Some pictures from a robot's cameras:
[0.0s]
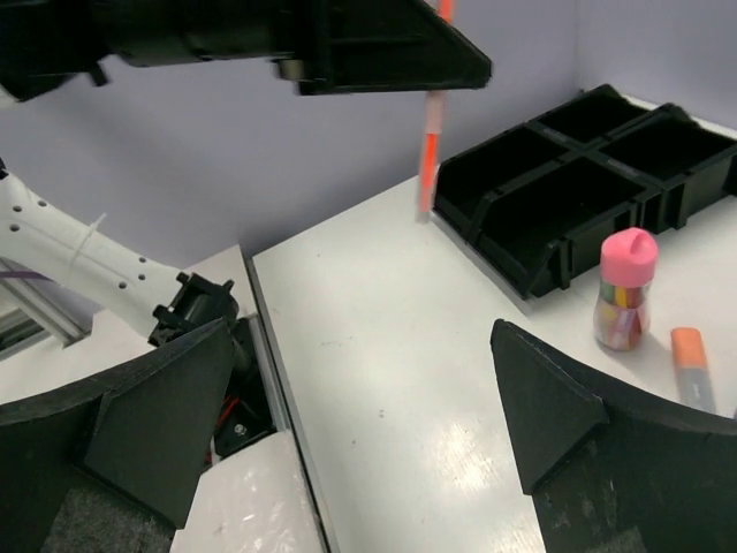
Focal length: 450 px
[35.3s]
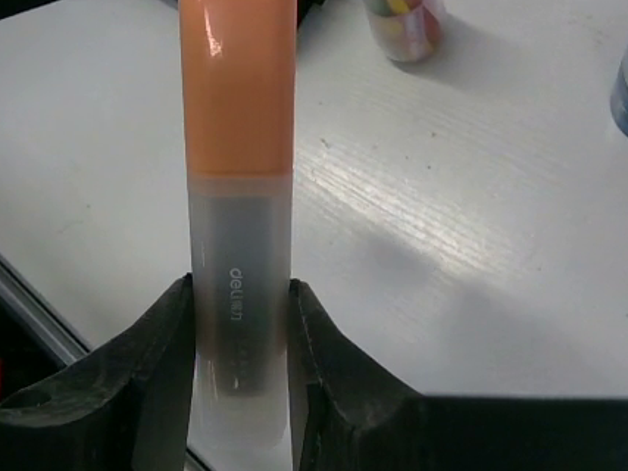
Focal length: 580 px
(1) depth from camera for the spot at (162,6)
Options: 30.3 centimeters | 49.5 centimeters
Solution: 49.5 centimeters
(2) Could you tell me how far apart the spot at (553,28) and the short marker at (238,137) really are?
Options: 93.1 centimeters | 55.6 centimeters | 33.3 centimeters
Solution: 33.3 centimeters
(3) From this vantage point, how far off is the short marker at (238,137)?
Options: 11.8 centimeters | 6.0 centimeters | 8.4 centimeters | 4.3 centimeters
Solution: 11.8 centimeters
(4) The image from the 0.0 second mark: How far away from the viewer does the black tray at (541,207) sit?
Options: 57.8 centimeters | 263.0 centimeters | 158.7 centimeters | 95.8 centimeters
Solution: 57.8 centimeters
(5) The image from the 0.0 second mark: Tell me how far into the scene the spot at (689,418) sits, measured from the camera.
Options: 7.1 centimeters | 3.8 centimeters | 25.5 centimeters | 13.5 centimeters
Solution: 7.1 centimeters
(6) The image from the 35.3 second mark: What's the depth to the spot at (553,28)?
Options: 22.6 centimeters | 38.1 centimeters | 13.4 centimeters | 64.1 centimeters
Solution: 38.1 centimeters
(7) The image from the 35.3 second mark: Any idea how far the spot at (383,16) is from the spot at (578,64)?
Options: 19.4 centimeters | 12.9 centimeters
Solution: 12.9 centimeters
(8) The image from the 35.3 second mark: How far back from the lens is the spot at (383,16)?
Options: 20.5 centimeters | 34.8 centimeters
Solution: 34.8 centimeters
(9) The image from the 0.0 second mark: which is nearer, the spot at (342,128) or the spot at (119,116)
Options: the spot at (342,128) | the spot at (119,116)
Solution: the spot at (119,116)
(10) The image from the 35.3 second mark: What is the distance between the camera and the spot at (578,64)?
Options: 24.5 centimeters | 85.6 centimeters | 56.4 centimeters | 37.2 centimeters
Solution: 37.2 centimeters
